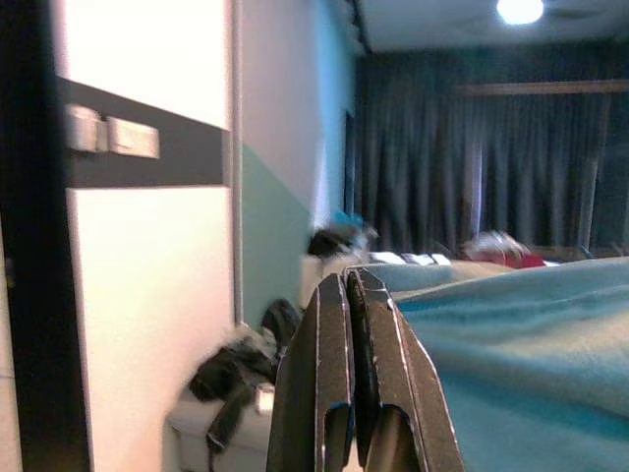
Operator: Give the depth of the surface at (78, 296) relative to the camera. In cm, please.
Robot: Approximately 77.7cm.
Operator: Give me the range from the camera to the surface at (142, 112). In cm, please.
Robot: Approximately 92.1cm.
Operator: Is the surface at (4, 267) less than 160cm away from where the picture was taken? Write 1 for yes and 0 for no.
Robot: 1
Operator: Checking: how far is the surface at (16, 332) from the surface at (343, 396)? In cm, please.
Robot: Approximately 94.7cm.
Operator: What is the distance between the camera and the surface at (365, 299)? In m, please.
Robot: Approximately 0.085m.
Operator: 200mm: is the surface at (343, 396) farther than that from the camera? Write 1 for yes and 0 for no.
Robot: 0
